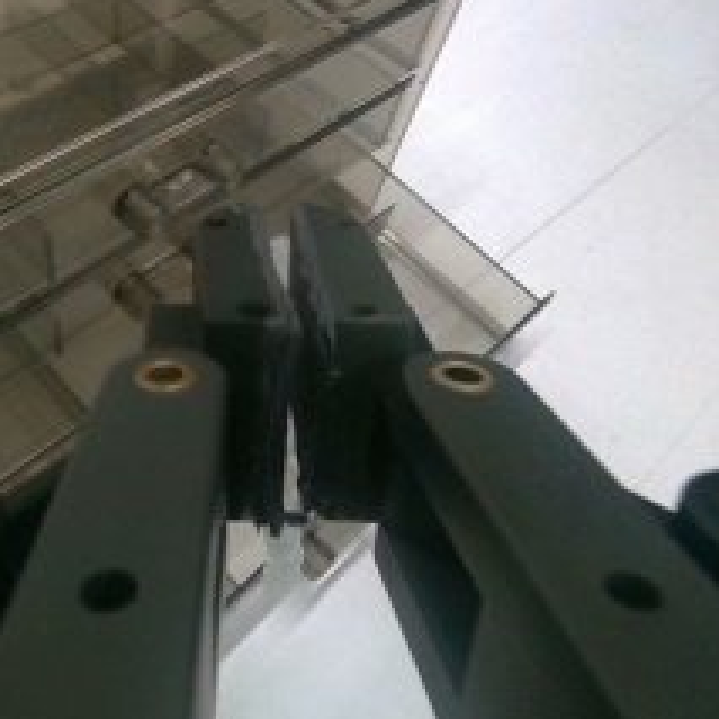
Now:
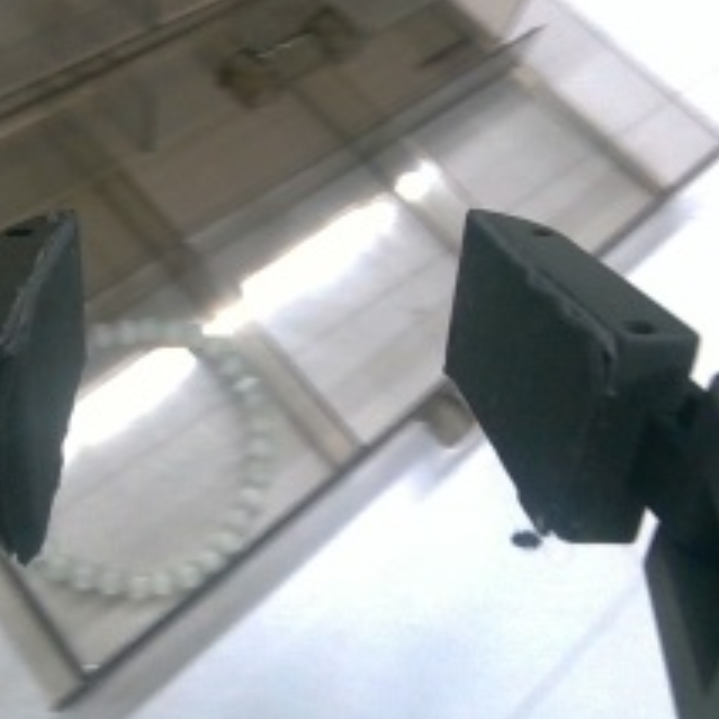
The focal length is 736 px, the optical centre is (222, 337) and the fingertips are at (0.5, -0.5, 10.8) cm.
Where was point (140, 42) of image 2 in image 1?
[50, 286]
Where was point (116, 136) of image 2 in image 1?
[40, 344]
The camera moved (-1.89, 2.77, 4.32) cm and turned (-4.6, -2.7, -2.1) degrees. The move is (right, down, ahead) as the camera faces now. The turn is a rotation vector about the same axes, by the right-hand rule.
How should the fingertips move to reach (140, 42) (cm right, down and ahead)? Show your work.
Match in image 1: (50, 286)
Lens distortion: small
Corrected for the turn = (50, 286) rotated by (4.6, 2.7, 2.1) degrees = (88, 221)
Shift in y = 221 − 42 = 179 px
Pixels from centre = 221 − 337 = -116 px
Depth = (focal length × move down − pixels from centre × move ahead) / shift = (736 × 2.77 − (-116) × 4.32) / 179 = (2038.72 − (-501.12)) / 179 = 2539.84 / 179 = 14.2 cm
Right of the camera = (x − centre x) × depth / focal length = (140 − 222) × 14.2 / 736 = -1.6 cm
Down from the camera = (y − centre y) × depth / focal length = (42 − 337) × 14.2 / 736 = -5.7 cm
Offset = (right, down, depth) − fingertips = (-1.6, -5.7, 14.2) − (0.5, -0.5, 10.8) = (-2.1, -5.2, 3.4) cm
Between the fingers? no
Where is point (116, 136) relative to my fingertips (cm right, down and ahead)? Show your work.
Match in image 1: (40, 344)
Lens distortion: small
Corrected for the turn = (40, 344) rotated by (4.6, 2.7, 2.1) degrees = (77, 279)
Shift in y = 279 − 136 = 143 px
Pixels from centre = 279 − 337 = -58 px
Depth = (focal length × move down − pixels from centre × move ahead) / shift = (736 × 2.77 − (-58) × 4.32) / 143 = (2038.72 − (-250.56)) / 143 = 2289.28 / 143 = 16.0 cm
Right of the camera = (x − centre x) × depth / focal length = (116 − 222) × 16.0 / 736 = -2.3 cm
Down from the camera = (y − centre y) × depth / focal length = (136 − 337) × 16.0 / 736 = -4.4 cm
Offset = (right, down, depth) − fingertips = (-2.3, -4.4, 16.0) − (0.5, -0.5, 10.8) = (-2.8, -3.9, 5.2) cm
Between the fingers? no
